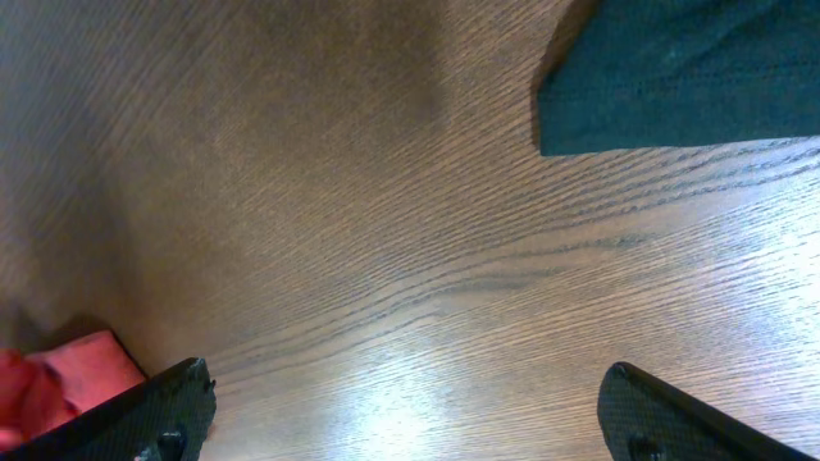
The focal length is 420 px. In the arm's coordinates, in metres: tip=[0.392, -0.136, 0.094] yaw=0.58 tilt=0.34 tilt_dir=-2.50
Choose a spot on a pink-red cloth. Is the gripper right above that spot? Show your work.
Pink-red cloth: pixel (58, 382)
Where the gripper would land: (485, 211)
Error right in the picture ~ -0.300 m
Error up in the picture ~ -0.166 m
Picture right, in the arm's axes = (cos(yaw), sin(yaw)) = (cos(0.58), sin(0.58)) = (0.836, 0.548)
Picture up, in the arm's axes = (-sin(yaw), cos(yaw)) = (-0.548, 0.836)
Move = error right * picture right + error up * picture up = -0.300 * (0.836, 0.548) + (-0.166) * (-0.548, 0.836) = (-0.160, -0.303) m
Target = tip + move = (0.392, -0.136) + (-0.160, -0.303) = (0.232, -0.439) m
Distance to move = sqrt((-0.160)**2 + (-0.303)**2) = 0.343 m
Lined up (within 0.02 m)? 0.343 >= 0.02, so no
